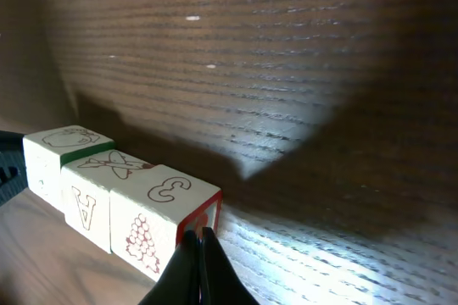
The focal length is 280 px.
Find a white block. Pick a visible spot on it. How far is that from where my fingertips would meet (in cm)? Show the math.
Where the fingertips would meet: pixel (192, 252), depth ≈ 9.5 cm
White block: pixel (104, 170), depth ≈ 11.1 cm
Forward = object depth - fingertip depth = 11.1 - 9.5 = 1.6 cm
Right of the fingertips ≈ -3.6 cm
Down from the fingertips ≈ -2.7 cm
Straight-line distance = √(forward² + right² + down²) = √(1.6² + (-3.6)² + (-2.7)²) = 4.8 cm
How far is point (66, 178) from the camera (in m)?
0.111
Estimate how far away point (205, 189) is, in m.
0.104
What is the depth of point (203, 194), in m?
0.100
